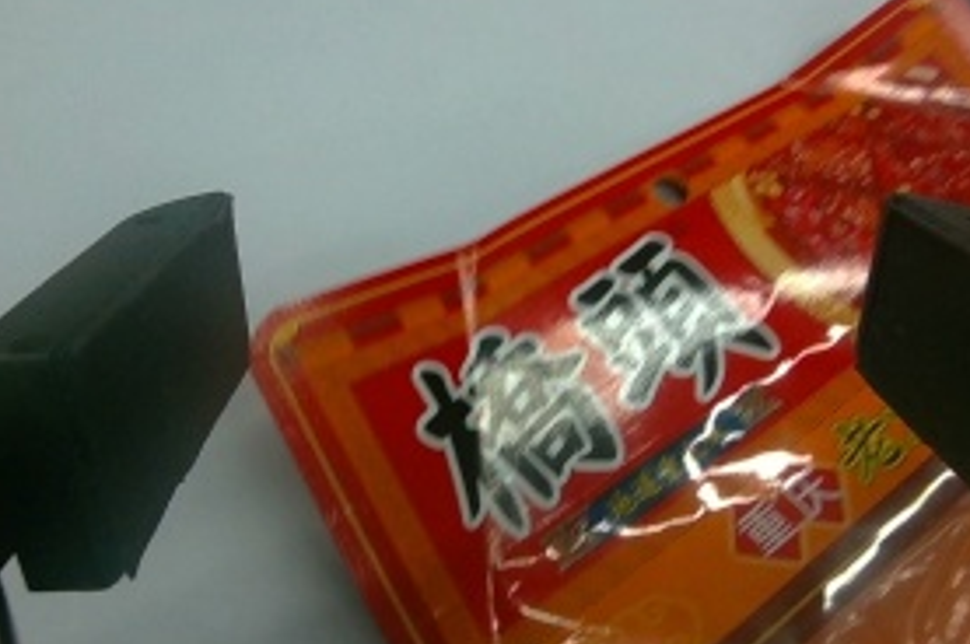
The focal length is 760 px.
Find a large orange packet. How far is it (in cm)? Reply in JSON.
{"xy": [625, 481], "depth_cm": 12.4}
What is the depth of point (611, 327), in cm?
14.0
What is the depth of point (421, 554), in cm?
11.4
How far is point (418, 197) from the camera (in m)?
0.162
